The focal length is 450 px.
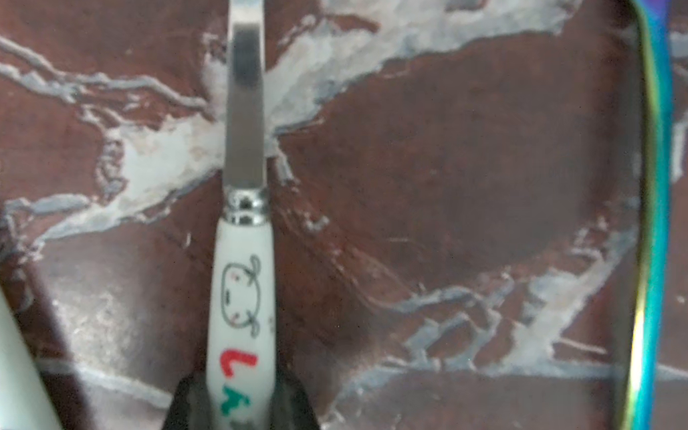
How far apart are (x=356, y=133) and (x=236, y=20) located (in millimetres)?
30

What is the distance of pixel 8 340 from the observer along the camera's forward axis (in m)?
0.079

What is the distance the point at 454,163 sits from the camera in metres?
0.095

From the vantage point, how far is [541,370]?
0.372 ft

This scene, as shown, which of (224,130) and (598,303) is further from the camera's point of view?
(598,303)

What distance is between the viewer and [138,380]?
96mm

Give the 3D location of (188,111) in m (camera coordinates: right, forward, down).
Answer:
(-0.030, 0.080, -0.018)

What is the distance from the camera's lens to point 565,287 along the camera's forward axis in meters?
0.108

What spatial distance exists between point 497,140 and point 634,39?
3.0 cm

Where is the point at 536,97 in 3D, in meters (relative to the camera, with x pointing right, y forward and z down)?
(0.035, 0.094, -0.022)

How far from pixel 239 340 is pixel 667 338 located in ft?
0.298

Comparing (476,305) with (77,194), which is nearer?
(77,194)

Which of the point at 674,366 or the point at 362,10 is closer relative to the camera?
the point at 362,10

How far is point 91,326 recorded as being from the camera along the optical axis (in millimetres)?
90

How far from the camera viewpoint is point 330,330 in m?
0.101

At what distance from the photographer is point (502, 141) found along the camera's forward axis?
0.095m

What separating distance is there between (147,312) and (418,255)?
5.7 centimetres
